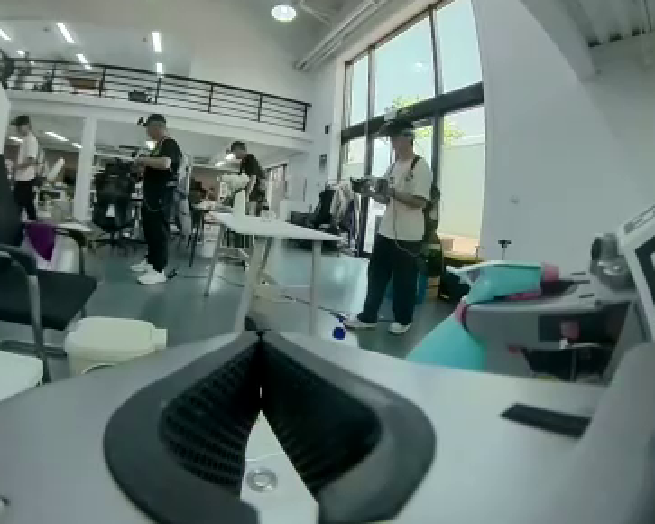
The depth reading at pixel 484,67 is 8.7 feet.
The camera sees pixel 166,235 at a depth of 7.0 feet.
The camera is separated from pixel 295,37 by 15.7 feet.
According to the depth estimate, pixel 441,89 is 11.5 feet from the camera.
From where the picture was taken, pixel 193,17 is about 11.8 feet away.
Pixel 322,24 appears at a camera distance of 15.4 feet.
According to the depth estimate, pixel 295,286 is 10.0 feet from the camera.
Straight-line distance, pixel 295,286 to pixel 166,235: 4.8 feet.
